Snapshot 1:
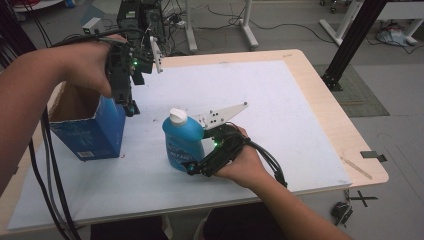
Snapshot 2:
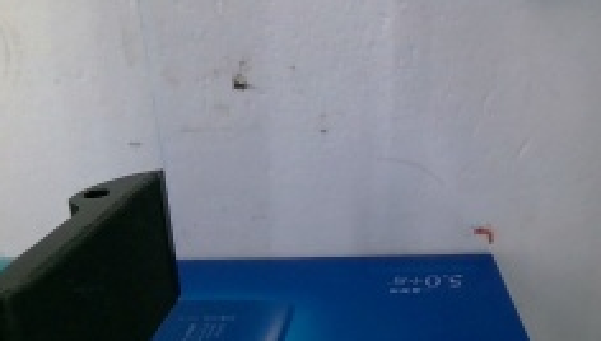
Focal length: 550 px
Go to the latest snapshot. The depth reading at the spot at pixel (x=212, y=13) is 9.8 inches.
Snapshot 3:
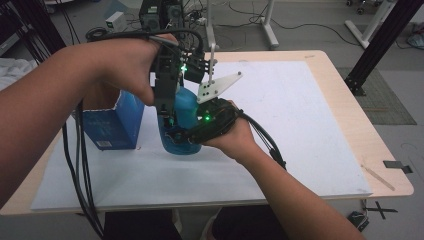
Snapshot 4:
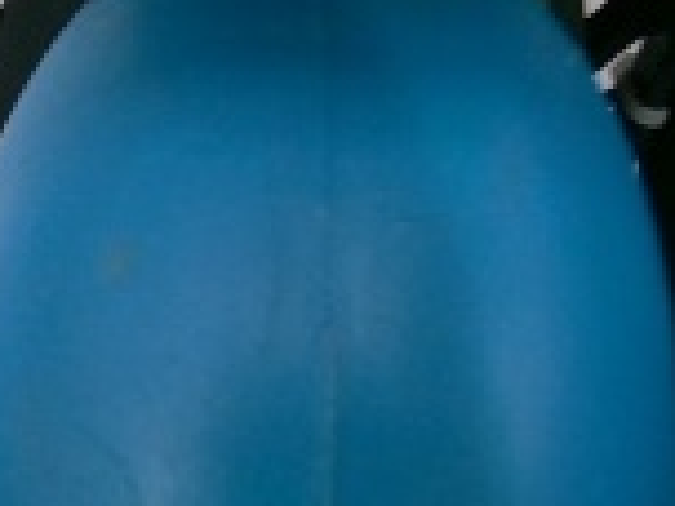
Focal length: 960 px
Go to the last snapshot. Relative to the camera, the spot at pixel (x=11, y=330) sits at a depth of 2.8 inches.
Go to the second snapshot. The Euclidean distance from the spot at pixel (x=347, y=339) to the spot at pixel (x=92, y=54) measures 6.6 inches.
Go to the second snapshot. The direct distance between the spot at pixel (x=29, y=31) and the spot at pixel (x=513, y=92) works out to 8.5 inches.
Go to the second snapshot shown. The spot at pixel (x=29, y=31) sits 10.3 inches from the camera.
